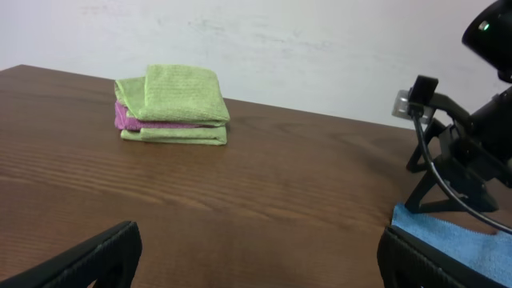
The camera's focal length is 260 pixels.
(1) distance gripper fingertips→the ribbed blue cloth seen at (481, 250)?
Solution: 39.0 cm
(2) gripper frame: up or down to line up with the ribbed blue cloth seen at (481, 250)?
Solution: down
